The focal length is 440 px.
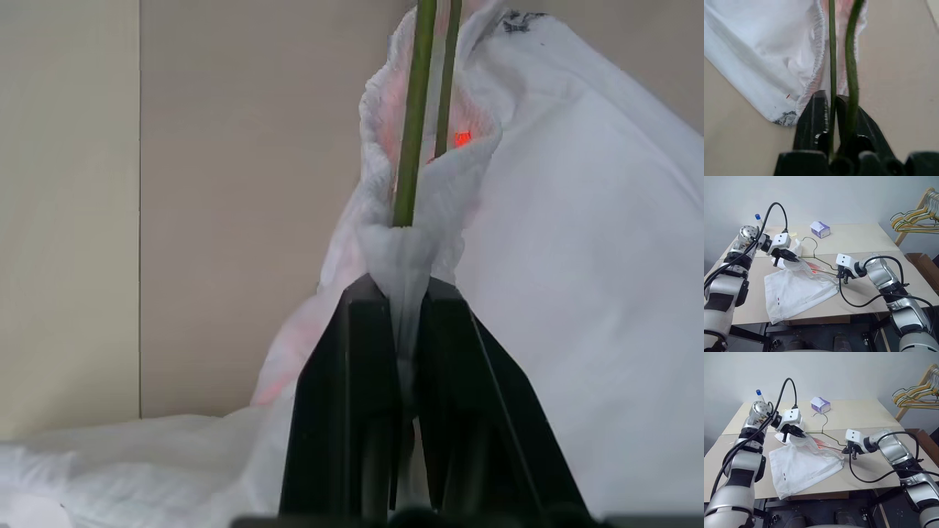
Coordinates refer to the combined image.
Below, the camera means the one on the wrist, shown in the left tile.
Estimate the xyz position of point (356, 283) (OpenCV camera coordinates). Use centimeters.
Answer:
(0.1, 0.3, 7.8)

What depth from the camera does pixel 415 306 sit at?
75mm

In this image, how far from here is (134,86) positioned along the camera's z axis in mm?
327

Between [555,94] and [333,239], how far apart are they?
13.2 centimetres

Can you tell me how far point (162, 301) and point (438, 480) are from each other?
234mm

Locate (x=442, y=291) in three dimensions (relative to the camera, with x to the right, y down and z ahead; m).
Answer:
(0.016, 0.005, 0.075)

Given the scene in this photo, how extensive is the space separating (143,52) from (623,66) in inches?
12.81

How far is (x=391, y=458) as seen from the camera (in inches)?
2.38

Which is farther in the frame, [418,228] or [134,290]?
[134,290]

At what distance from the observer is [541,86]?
0.213m

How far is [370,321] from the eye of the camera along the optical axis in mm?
68

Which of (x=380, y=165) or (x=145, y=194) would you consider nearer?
(x=380, y=165)

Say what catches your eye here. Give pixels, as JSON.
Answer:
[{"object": "olive-green wire hanger", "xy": [413, 130]}]

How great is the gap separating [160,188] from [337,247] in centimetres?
13.6

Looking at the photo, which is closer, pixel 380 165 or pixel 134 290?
pixel 380 165

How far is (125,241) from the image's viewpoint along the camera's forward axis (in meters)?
0.286

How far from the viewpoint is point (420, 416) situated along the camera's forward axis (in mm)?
73

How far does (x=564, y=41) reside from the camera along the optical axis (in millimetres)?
223
